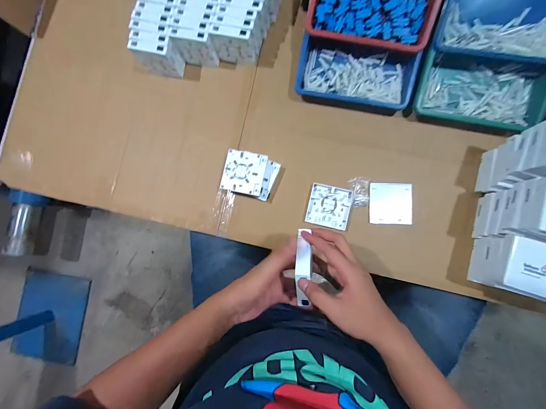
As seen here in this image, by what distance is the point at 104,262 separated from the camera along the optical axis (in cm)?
134.3

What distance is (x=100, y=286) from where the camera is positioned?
1.337 m

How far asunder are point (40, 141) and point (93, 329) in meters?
1.151

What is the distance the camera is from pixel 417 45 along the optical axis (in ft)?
1.594

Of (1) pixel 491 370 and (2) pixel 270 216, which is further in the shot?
(1) pixel 491 370

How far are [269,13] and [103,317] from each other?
5.120 ft

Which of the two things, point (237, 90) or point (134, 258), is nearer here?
point (237, 90)

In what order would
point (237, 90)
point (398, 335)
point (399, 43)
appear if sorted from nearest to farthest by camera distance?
point (398, 335)
point (399, 43)
point (237, 90)

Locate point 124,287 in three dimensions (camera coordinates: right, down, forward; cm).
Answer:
(-80.4, 44.8, 133.7)

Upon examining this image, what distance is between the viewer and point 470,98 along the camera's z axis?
510 mm

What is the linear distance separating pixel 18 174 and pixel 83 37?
36.7 centimetres

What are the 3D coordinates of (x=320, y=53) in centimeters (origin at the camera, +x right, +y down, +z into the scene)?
(10.4, -33.2, 54.4)

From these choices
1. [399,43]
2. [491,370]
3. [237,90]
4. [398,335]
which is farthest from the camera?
[491,370]

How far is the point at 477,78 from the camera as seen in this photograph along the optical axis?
505 millimetres

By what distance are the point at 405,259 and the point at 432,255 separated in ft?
0.173

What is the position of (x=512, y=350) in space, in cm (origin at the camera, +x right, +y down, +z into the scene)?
(114.5, 70.0, 118.2)

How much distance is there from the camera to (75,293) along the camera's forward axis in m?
1.330

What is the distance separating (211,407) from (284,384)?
3.29 inches

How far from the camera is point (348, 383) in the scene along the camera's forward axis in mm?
299

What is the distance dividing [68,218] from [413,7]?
5.617 feet

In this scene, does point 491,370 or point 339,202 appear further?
point 491,370

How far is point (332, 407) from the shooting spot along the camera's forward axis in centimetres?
26.0

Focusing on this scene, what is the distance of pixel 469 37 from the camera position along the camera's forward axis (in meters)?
0.480
